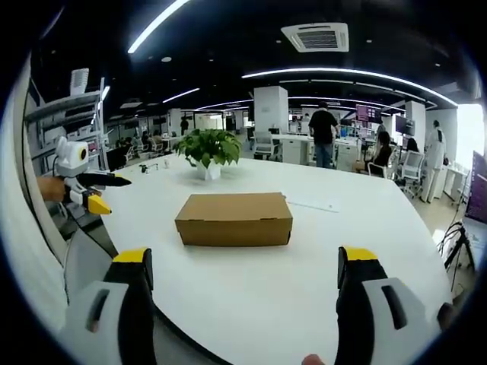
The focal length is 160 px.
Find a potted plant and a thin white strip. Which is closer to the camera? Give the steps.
Potted plant: pixel (207, 148), depth ~ 81.1 cm
Thin white strip: pixel (196, 89), depth ~ 483.0 cm
Depths: 81.1 < 483.0
Closer to the camera: potted plant
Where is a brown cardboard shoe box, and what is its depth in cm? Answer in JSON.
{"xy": [211, 220], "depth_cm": 37.2}
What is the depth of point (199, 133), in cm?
77.9
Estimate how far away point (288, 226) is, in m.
0.374
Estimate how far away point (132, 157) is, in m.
4.554
